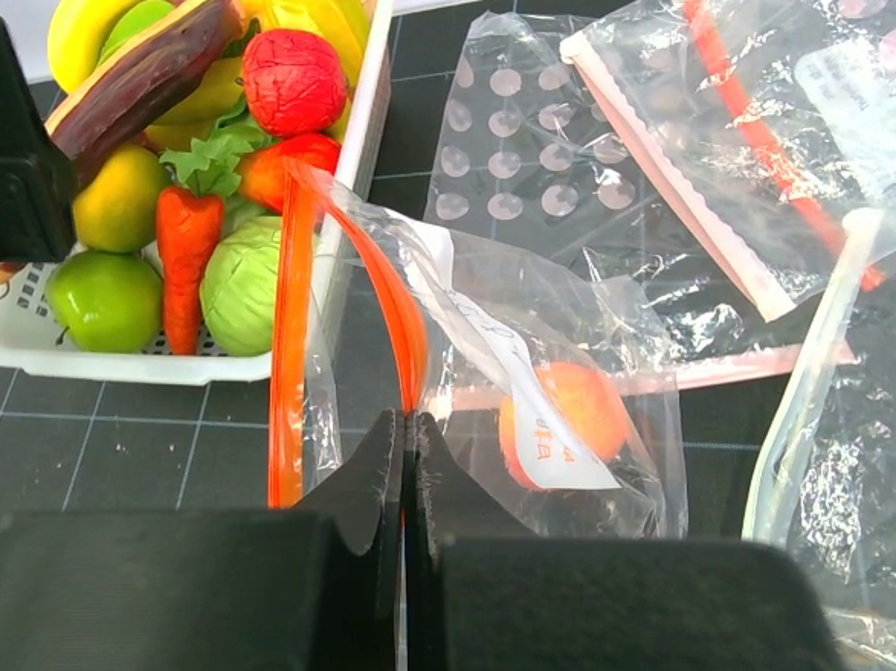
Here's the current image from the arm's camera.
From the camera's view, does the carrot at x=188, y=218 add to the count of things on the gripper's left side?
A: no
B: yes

B

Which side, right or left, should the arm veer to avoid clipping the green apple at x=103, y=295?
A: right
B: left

A

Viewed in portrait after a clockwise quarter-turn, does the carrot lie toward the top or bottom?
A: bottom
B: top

B

